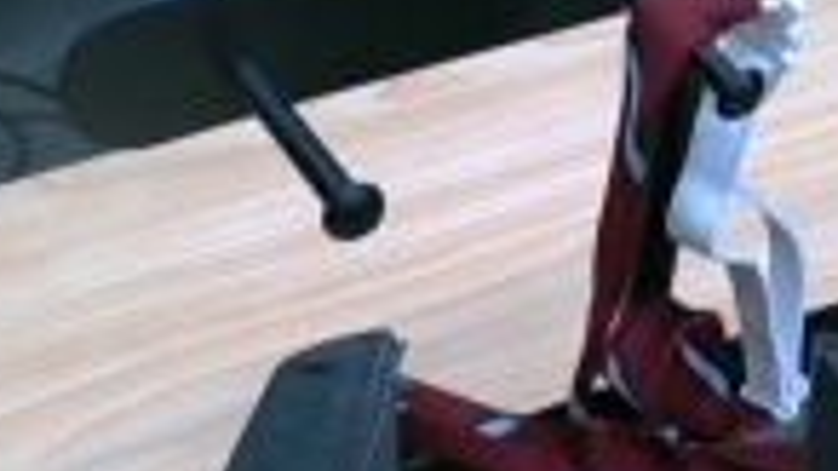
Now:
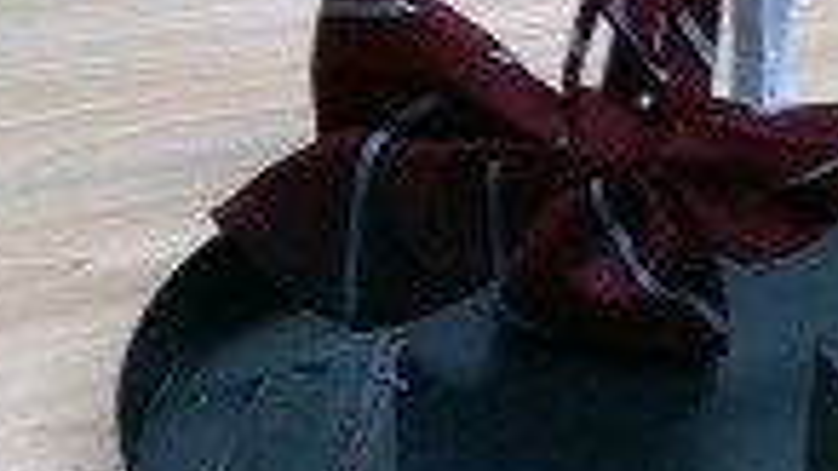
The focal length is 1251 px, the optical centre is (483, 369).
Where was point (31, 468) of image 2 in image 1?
out of view
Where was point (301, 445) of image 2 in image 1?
on the gripper
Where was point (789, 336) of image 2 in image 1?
out of view
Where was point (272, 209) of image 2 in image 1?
out of view
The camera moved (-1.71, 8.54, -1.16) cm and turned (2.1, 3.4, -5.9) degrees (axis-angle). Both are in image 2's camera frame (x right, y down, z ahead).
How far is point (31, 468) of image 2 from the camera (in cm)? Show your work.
In image 1: out of view, so can't triangulate
Estimated depth ~ 30.1 cm
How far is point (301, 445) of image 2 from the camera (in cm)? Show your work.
In image 1: it moves with the camera, so can't triangulate
Estimated depth ~ 8.6 cm
